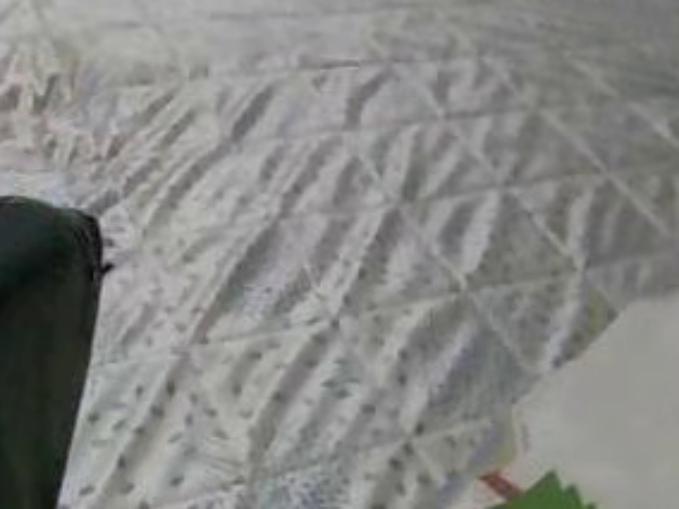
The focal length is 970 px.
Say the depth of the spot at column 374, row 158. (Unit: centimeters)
The camera is 74.2 cm from the spot at column 374, row 158.
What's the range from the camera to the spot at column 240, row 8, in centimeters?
Depth: 89.1 cm.
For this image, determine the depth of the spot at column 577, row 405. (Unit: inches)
The spot at column 577, row 405 sits about 17.0 in away.
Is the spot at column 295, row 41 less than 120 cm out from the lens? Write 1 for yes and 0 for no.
1
